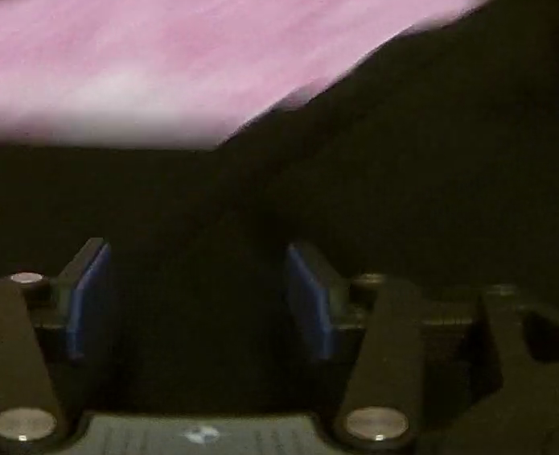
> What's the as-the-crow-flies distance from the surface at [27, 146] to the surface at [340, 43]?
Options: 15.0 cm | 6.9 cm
15.0 cm
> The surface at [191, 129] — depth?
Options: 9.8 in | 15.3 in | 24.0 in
9.8 in
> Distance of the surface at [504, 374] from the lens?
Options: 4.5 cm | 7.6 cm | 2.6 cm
7.6 cm
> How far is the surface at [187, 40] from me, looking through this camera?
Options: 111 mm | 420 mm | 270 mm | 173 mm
270 mm
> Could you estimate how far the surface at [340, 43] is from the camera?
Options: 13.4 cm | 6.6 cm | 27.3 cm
27.3 cm
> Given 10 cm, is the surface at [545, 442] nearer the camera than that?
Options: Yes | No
Yes
